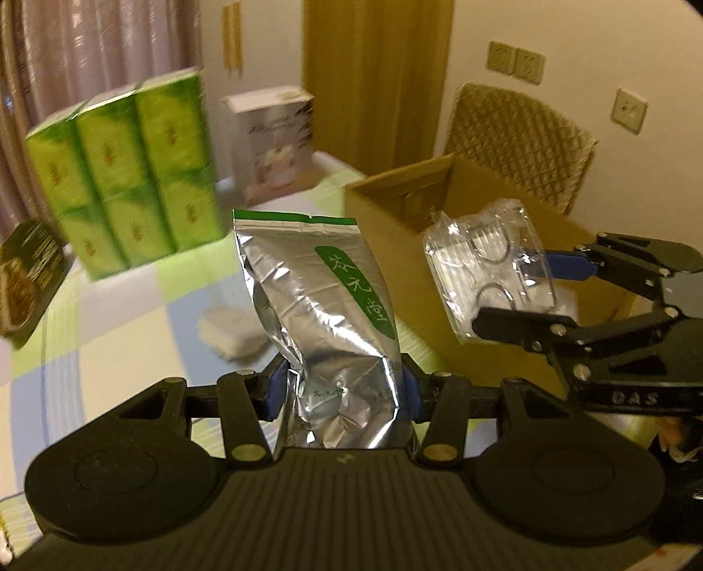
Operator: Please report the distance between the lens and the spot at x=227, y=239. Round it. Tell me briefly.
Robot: Roughly 0.49 metres from the viewpoint.
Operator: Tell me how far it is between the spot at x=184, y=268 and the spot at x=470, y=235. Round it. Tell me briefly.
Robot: 0.40 metres
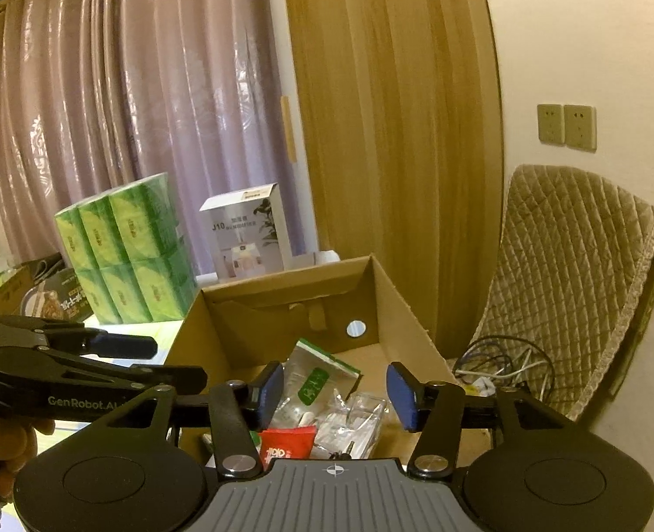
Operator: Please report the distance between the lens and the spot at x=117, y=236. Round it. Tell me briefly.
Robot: Roughly 0.49 metres from the viewpoint.
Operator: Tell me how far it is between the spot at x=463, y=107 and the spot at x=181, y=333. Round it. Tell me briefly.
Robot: 0.76 metres
